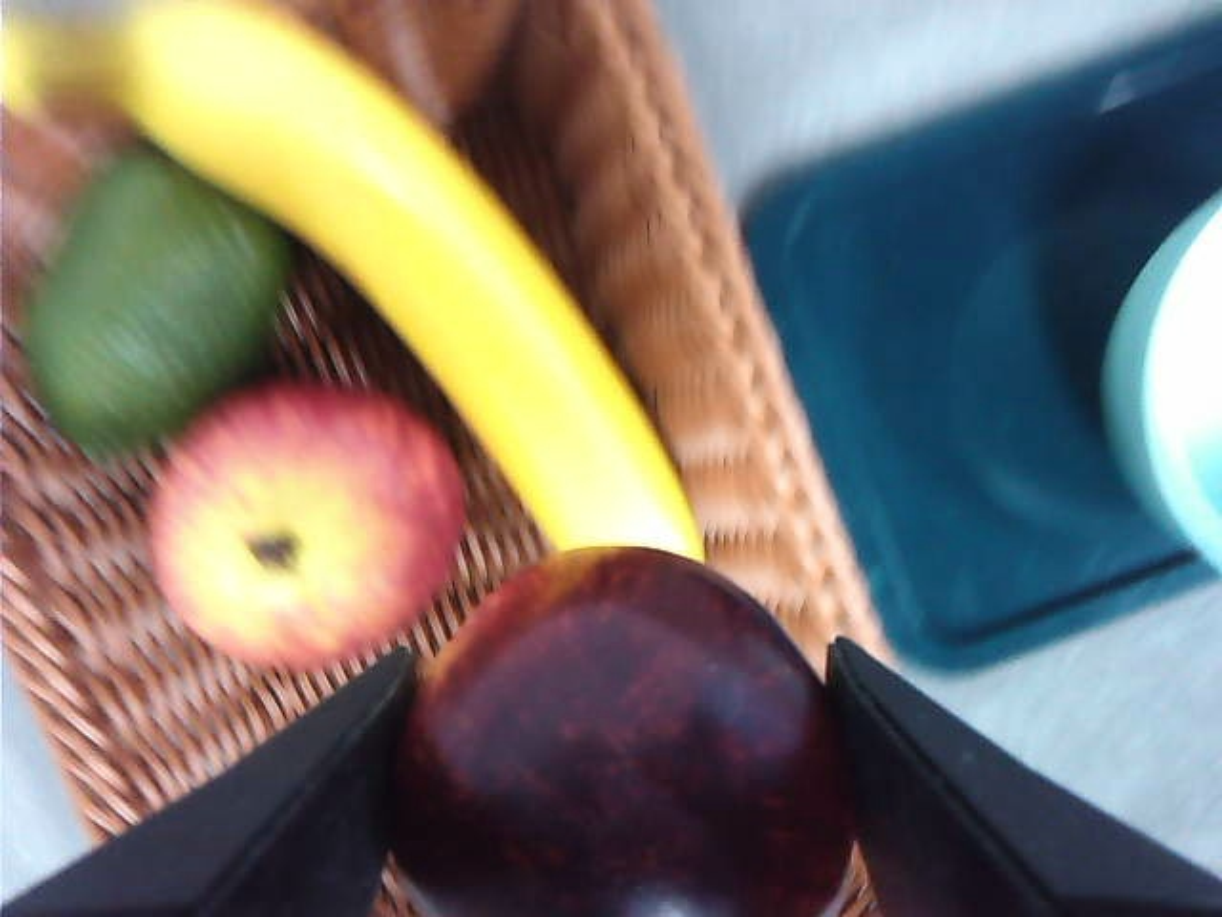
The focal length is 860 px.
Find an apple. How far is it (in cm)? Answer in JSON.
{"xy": [308, 511], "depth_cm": 19.3}
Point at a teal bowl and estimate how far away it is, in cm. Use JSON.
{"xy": [1138, 411], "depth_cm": 25.0}
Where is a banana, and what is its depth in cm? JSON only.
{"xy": [249, 96], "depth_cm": 18.8}
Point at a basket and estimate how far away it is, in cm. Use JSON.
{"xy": [579, 128], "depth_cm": 22.0}
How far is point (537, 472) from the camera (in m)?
0.214
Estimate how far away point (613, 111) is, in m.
0.203
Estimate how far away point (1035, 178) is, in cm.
25.7
